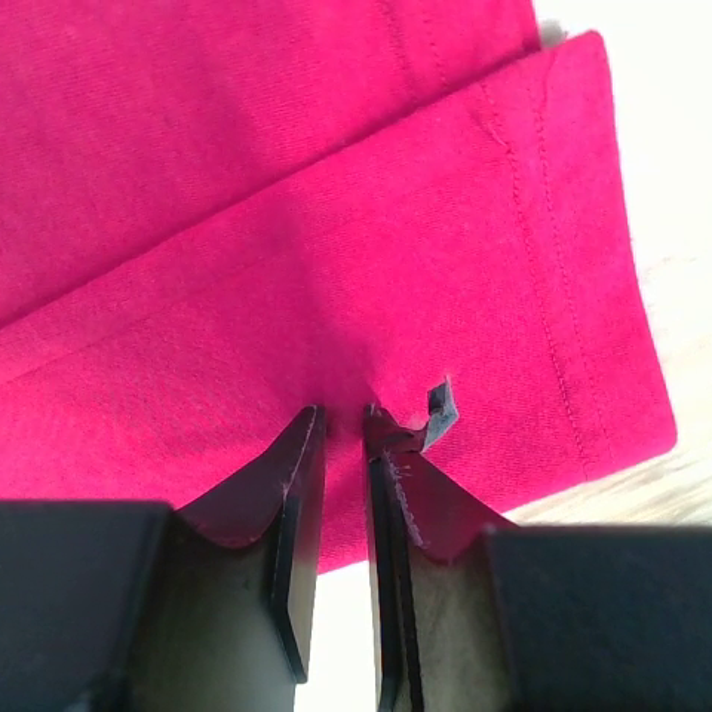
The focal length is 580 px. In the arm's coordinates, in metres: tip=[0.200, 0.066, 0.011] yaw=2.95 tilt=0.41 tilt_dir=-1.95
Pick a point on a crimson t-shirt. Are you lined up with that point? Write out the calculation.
Crimson t-shirt: pixel (248, 193)
Going straight down, the gripper lands at: (342, 421)
Error right in the image: about -0.021 m
Error up in the image: about 0.059 m
Image right, in the arm's axes = (cos(yaw), sin(yaw)) = (cos(2.95), sin(2.95)) = (-0.982, 0.190)
Image up, in the arm's axes = (-sin(yaw), cos(yaw)) = (-0.190, -0.982)
Move = error right * image right + error up * image up = -0.021 * (-0.982, 0.190) + 0.059 * (-0.190, -0.982) = (0.009, -0.062) m
Goal = tip + move = (0.200, 0.066) + (0.009, -0.062) = (0.209, 0.004) m
Distance to move = sqrt(0.009^2 + (-0.062)^2) = 0.063 m
Lined up (within 0.02 m)? 0.063 >= 0.02, so no
